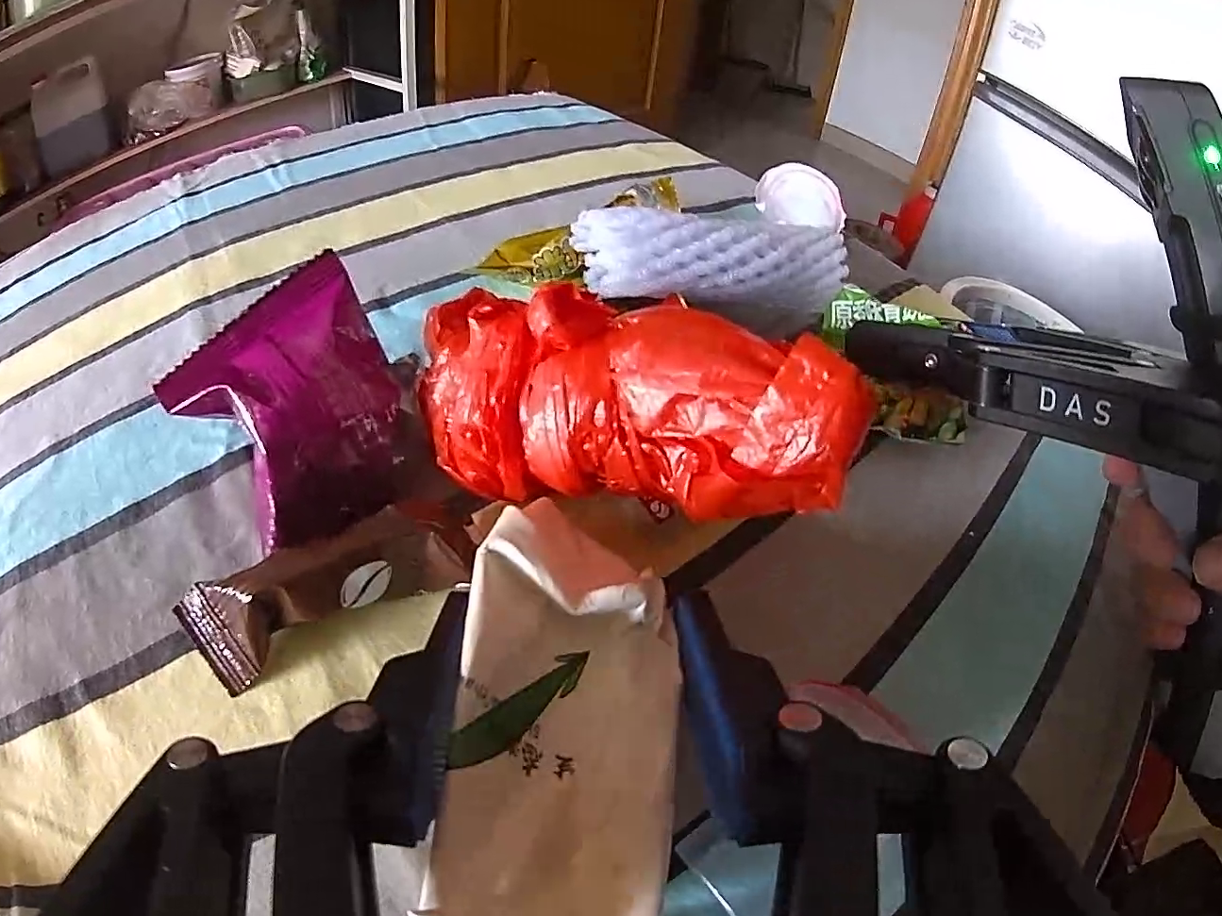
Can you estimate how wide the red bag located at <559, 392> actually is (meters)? 0.041 m
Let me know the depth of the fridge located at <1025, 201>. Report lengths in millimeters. 524 mm
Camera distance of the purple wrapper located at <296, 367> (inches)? 5.1 in
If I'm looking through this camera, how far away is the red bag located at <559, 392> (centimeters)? 12.3 cm
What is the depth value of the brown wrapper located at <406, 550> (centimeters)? 12.5 cm
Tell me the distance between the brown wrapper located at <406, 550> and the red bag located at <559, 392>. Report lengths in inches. 1.9 in
